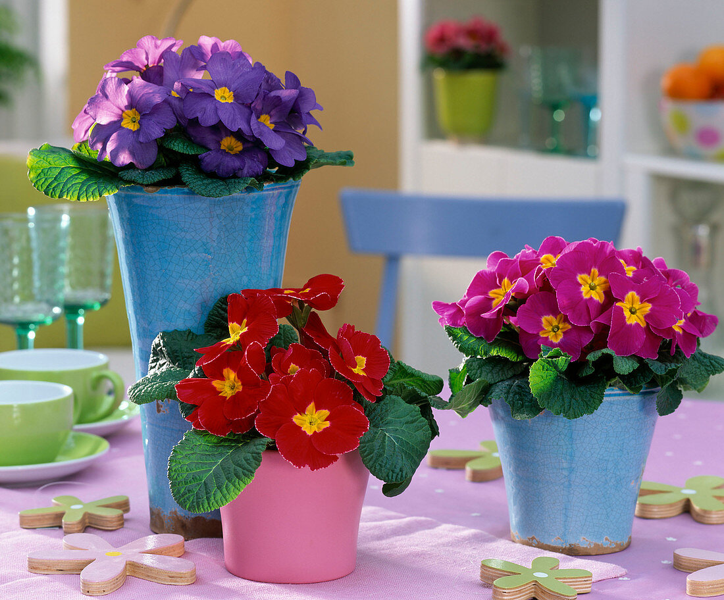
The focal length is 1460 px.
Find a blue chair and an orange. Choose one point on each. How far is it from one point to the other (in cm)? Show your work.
Blue chair: pixel (462, 230), depth ~ 189.5 cm
Orange: pixel (687, 82), depth ~ 201.7 cm
Difference in the image plane ~ 38.3 cm
Depth difference = 201.7 - 189.5 = 12.2 cm
Total distance = sqrt(difference in the image plane**2 + depth difference**2) = sqrt(38.3**2 + 12.2**2) = 40.2 cm
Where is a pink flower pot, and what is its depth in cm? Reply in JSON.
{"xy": [296, 521], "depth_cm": 99.8}
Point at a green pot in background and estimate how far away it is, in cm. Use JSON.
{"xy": [465, 101], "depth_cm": 266.4}
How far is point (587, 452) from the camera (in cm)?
103.7
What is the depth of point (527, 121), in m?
2.592
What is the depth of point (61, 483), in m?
1.169
